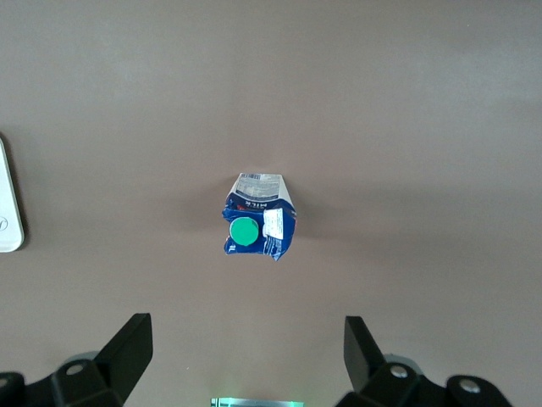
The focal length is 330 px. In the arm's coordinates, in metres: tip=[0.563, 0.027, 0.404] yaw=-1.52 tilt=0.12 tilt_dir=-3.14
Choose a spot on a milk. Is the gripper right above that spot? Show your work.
Milk: at (257, 225)
Spot straight below the gripper: (262, 212)
Offset right in the picture: about -0.006 m
Offset up in the picture: about -0.015 m
Picture right, in the arm's axes = (cos(yaw), sin(yaw)) = (cos(-1.52), sin(-1.52)) = (0.051, -0.999)
Picture up, in the arm's axes = (-sin(yaw), cos(yaw)) = (0.999, 0.051)
Move = offset right * picture right + offset up * picture up = -0.006 * (0.051, -0.999) + (-0.015) * (0.999, 0.051) = (-0.015, 0.005) m
Goal = tip + move = (0.563, 0.027) + (-0.015, 0.005) = (0.548, 0.032) m
Length of the move = sqrt((-0.015)^2 + 0.005^2) = 0.016 m
Lined up (within 0.02 m)? 0.016 < 0.02, so yes
